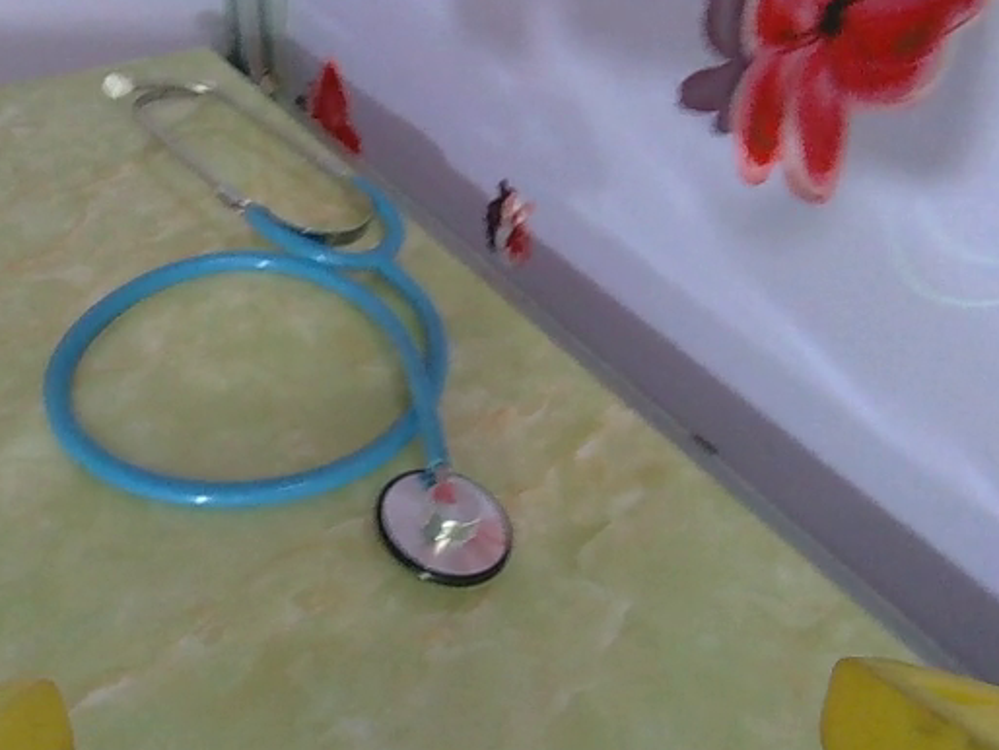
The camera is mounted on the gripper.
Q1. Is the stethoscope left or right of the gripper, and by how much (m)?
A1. right 0.003

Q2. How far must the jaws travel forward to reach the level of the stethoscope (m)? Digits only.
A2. 0.131

